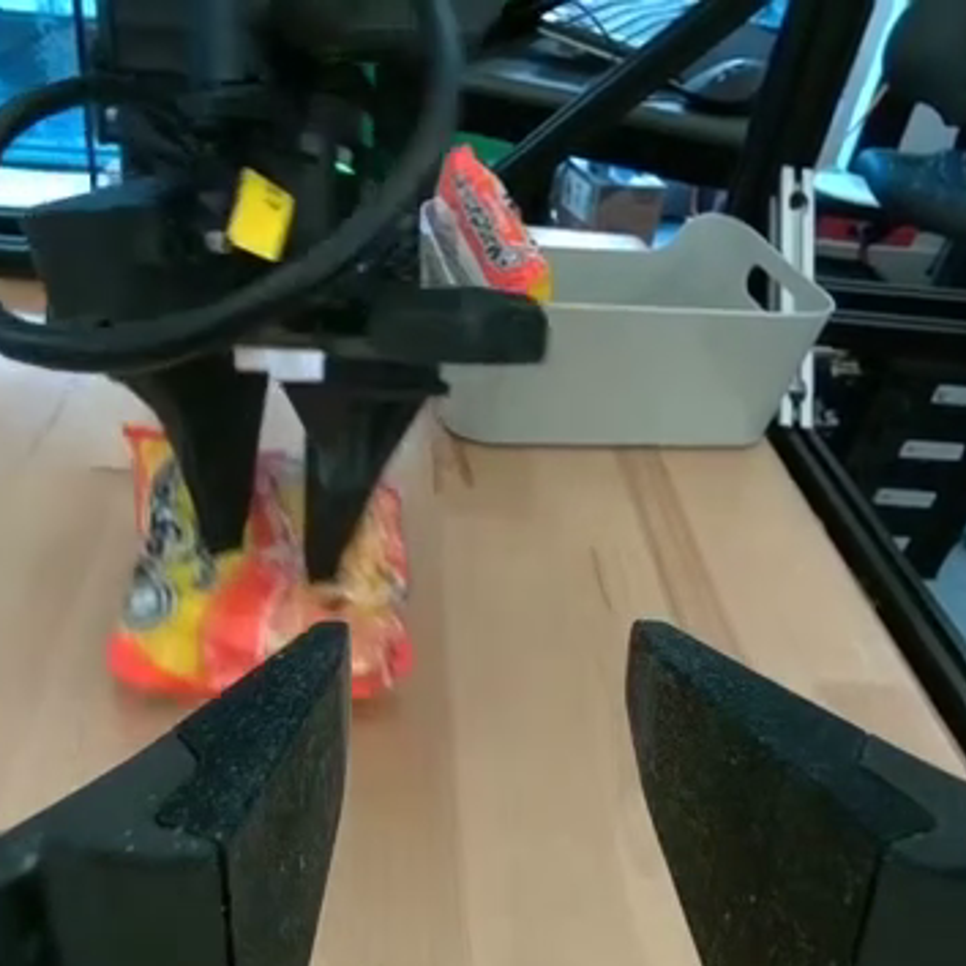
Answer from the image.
remaining gripper advance to the red Maruchan noodle packet at (216, 609): 16 cm
the red Maruchan noodle packet at (216, 609) L/R of the gripper: left
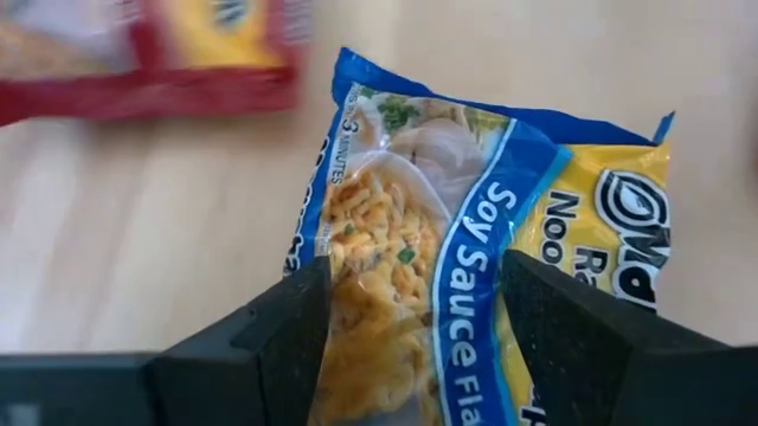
remaining gripper advance to the red Maruchan noodle packet: 5 cm
the red Maruchan noodle packet L/R of the gripper: left
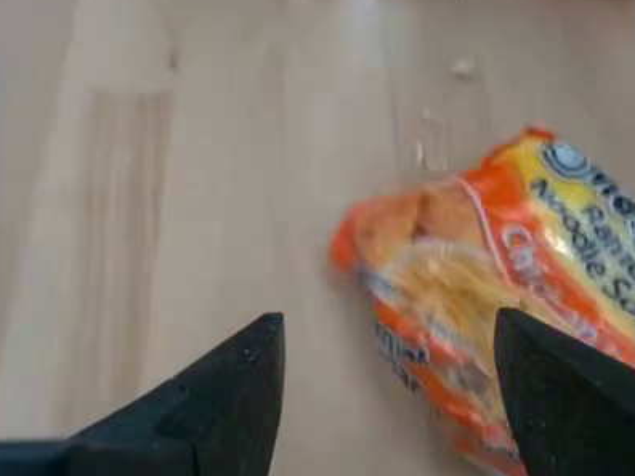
remaining gripper advance to the packet at (523, 236): 5 cm
the packet at (523, 236) L/R of the gripper: right
